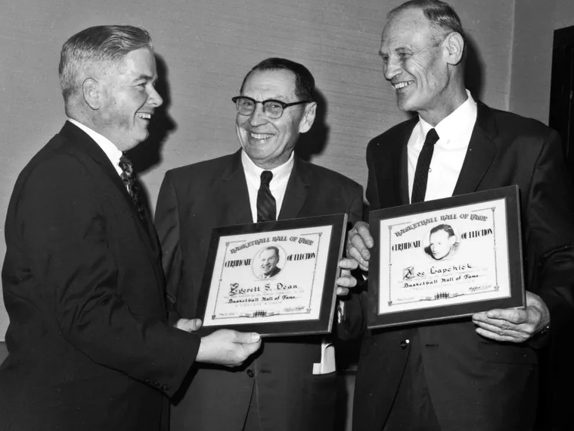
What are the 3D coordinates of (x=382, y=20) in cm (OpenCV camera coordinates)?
(50, -101, 387)

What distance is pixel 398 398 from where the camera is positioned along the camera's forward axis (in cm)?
229

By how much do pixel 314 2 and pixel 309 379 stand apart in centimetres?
203

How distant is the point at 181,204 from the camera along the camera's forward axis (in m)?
2.59

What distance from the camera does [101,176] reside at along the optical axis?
79.8 inches

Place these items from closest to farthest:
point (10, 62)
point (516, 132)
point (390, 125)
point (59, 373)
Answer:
1. point (59, 373)
2. point (516, 132)
3. point (10, 62)
4. point (390, 125)

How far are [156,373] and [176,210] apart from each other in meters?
0.73

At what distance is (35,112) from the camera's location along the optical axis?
10.4 feet

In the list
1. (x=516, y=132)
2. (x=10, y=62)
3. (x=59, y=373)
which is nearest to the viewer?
(x=59, y=373)

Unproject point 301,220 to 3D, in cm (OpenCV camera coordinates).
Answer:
(4, 1, 232)

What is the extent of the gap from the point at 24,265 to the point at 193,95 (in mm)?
1656

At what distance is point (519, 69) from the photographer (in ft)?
13.6

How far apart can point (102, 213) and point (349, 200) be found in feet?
3.33

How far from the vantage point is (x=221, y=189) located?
2.60 metres

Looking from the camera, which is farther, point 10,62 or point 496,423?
point 10,62

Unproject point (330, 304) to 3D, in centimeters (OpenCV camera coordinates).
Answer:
(12, 26, 213)

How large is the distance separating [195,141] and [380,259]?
153 centimetres

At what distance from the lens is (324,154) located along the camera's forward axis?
3.76 m

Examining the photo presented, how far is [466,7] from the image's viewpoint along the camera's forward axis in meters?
4.07

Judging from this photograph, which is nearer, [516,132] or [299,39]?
[516,132]

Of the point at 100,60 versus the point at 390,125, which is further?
the point at 390,125

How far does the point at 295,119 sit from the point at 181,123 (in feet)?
3.00

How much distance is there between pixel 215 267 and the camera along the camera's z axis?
2351 millimetres
